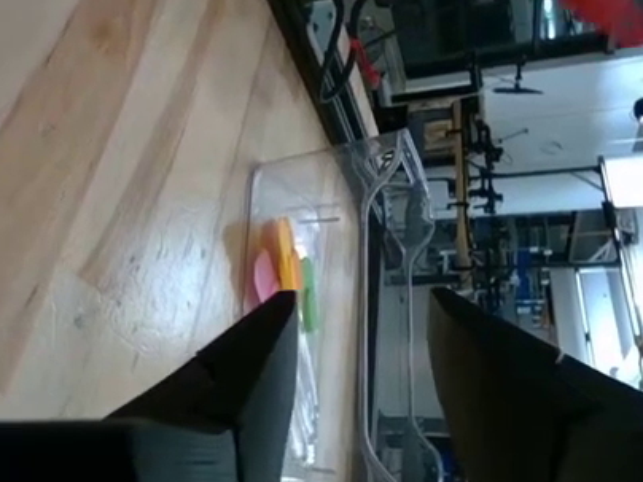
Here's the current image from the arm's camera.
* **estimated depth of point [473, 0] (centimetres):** 452
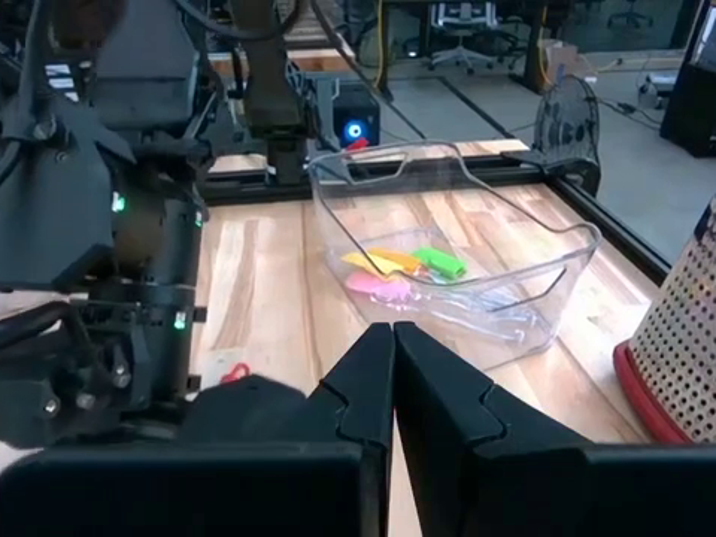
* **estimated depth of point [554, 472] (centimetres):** 4
